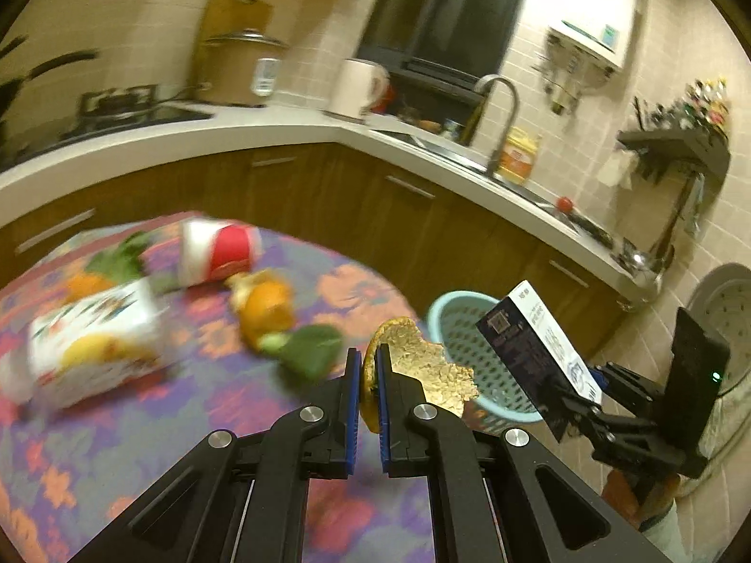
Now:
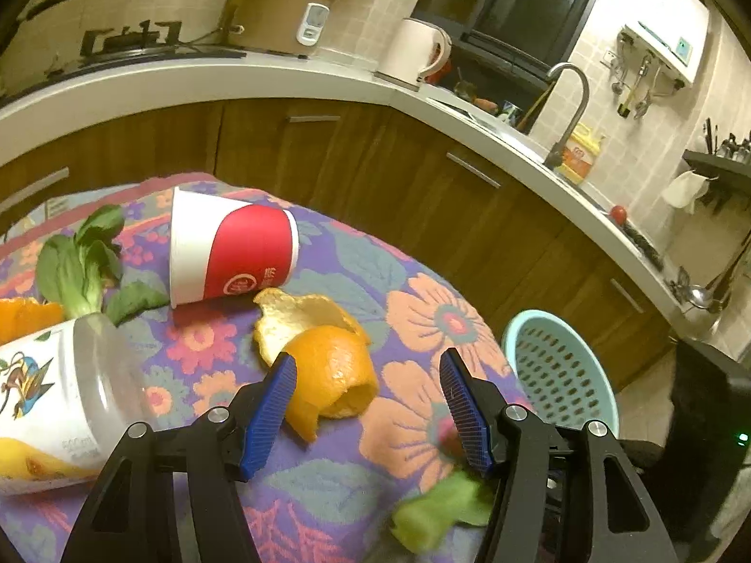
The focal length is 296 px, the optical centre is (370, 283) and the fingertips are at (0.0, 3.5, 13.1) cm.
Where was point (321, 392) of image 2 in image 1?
[260, 317]
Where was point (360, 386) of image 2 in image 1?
[280, 308]
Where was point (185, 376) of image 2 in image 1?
[194, 324]
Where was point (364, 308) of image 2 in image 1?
[301, 284]
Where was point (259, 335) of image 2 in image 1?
[236, 295]
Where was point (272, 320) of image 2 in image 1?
[243, 287]
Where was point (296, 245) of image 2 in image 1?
[257, 246]
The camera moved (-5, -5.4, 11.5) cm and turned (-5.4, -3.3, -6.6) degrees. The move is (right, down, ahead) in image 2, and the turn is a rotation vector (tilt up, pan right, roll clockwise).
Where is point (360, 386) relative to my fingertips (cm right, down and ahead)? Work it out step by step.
Same point in image 1: (280, 308)
Lens distortion: small
With the camera's turn undone = (280, 308) rotated by (5.4, 3.3, 6.6) degrees = (298, 271)
Parallax in y = 271 − 386 = -115 px
Pixels from centre = 271 − 283 = -12 px
Depth = (focal length × move down − pixels from centre × move ahead) ÷ parallax = (296 × (-5.4) − (-12) × 11.5) ÷ (-115) = (-1598.4 − (-138)) ÷ (-115) = -1460.4 ÷ (-115) = 12.7 cm
Right of the camera ≈ -0.5 cm
Down from the camera ≈ 4.6 cm
From the fingertips = (right, down, depth) − fingertips = (-0.5, 4.6, 12.7) − (0.0, 3.5, 13.1) = (-0.5, 1.1, -0.4) cm
Would closing now pinch that exact spot? maybe
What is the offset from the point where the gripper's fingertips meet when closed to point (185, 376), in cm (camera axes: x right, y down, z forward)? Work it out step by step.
Same point in image 1: (194, 324)
Lens distortion: too large to triangulate
Depth by eye ≈ 13.2 cm
Right of the camera ≈ -10.0 cm
Down from the camera ≈ 5.1 cm
From the fingertips = (right, down, depth) − fingertips = (-10.0, 5.1, 13.2) − (0.0, 3.5, 13.1) = (-10.0, 1.6, 0.1) cm
Would closing now pinch that exact spot? no
